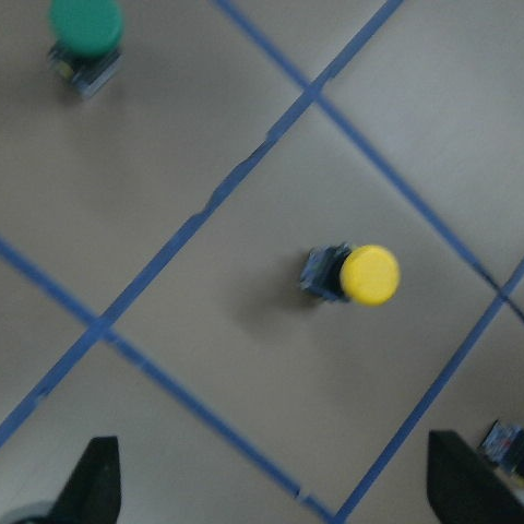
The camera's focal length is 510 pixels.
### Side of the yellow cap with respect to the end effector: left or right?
The answer is right.

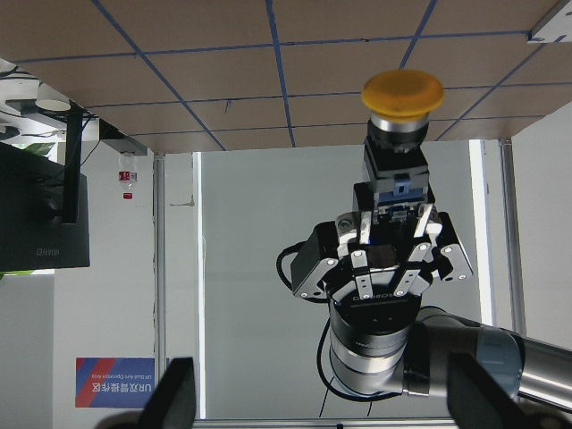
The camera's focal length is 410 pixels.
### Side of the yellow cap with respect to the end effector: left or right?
The answer is right.

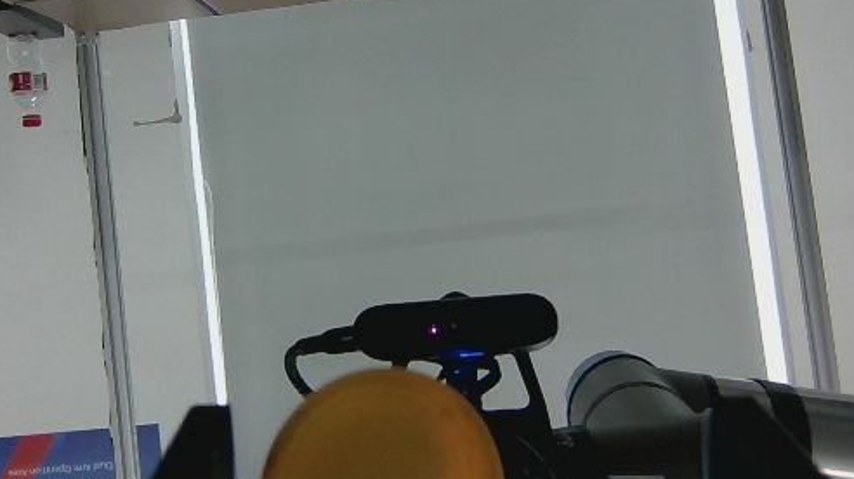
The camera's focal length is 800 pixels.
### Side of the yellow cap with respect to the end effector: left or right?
The answer is left.

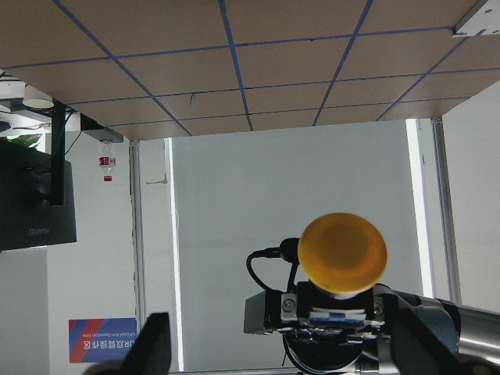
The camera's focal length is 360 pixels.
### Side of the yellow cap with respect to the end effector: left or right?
The answer is right.

